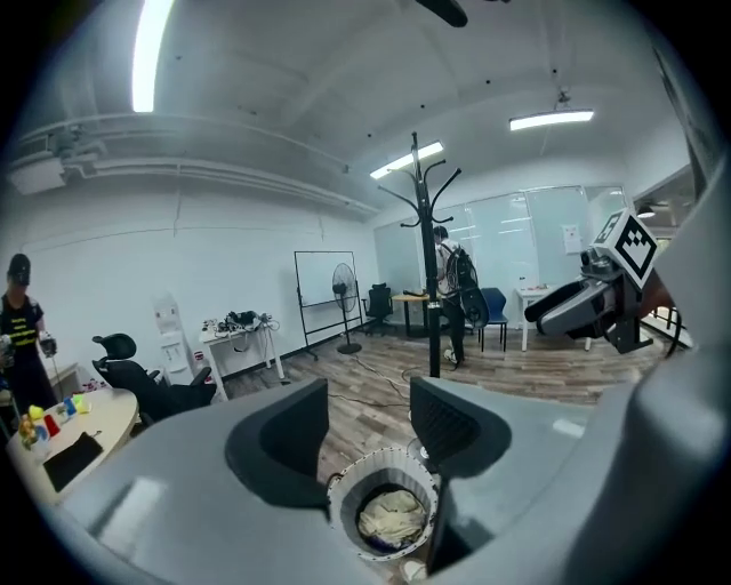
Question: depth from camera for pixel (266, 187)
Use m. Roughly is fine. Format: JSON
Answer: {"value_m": 2.0}

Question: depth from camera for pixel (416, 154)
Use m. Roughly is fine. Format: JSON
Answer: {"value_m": 0.6}

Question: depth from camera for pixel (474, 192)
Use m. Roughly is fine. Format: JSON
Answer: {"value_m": 2.5}

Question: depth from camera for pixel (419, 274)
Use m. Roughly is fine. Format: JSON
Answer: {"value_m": 3.4}

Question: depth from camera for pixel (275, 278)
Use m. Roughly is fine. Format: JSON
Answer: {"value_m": 2.5}

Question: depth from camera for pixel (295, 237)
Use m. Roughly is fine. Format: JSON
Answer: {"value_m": 2.8}

